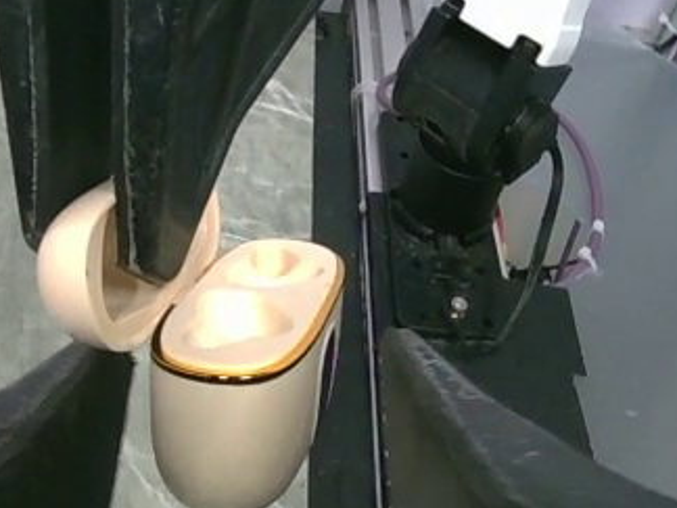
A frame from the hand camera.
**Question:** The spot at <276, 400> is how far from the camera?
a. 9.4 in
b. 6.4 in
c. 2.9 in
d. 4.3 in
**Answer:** d

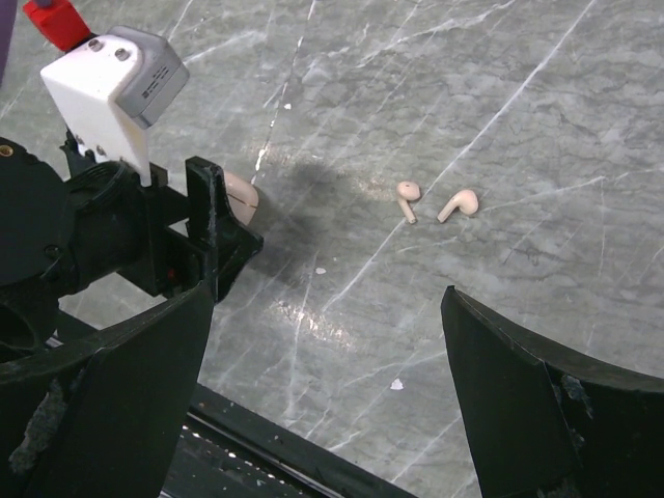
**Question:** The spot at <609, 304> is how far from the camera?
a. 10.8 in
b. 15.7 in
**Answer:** a

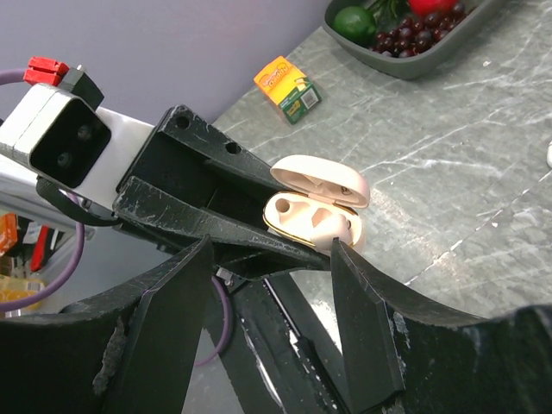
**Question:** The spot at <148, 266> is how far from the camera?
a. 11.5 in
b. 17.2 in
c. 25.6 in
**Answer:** c

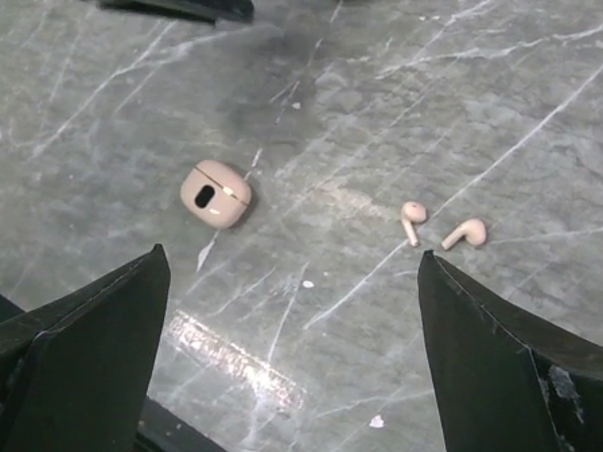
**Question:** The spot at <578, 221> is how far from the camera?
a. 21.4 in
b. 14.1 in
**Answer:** b

